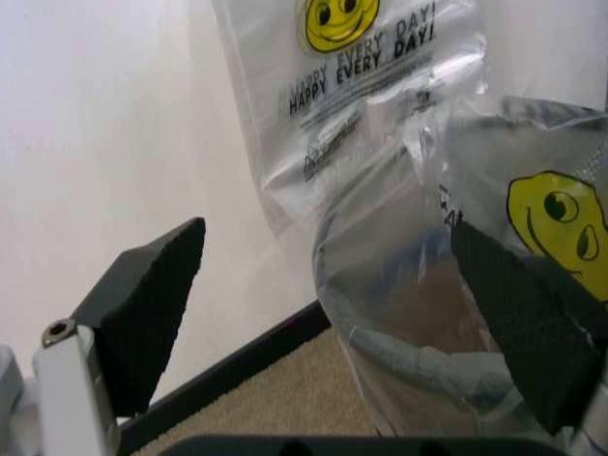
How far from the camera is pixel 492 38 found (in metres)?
0.503

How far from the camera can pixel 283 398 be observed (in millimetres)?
504

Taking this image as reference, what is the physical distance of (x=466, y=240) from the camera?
0.385 feet

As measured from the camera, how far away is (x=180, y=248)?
0.099 meters

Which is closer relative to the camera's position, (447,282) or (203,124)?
(447,282)

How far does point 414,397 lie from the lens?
0.537 feet

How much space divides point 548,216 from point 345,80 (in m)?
0.269

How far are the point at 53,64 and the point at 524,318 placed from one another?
1.534 ft

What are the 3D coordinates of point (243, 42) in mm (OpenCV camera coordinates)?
(-64, -147, 330)

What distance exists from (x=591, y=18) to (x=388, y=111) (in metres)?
0.425

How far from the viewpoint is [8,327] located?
0.418 m

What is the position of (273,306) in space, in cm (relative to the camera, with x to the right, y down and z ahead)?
(-5.2, 10.0, 52.7)

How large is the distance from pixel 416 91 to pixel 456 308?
238mm

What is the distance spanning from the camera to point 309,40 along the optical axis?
15.74 inches

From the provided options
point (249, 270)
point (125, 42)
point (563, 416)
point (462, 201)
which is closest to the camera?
point (563, 416)

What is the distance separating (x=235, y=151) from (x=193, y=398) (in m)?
0.323

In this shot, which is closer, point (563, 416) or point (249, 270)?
point (563, 416)

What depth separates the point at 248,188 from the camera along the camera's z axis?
460mm

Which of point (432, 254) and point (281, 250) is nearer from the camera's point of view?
point (432, 254)

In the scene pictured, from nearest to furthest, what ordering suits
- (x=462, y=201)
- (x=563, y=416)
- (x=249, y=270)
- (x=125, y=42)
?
1. (x=563, y=416)
2. (x=462, y=201)
3. (x=125, y=42)
4. (x=249, y=270)

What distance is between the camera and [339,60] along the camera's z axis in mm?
426

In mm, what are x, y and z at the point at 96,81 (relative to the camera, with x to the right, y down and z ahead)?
(-250, -132, 369)

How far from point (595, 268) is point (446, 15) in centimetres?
27.5
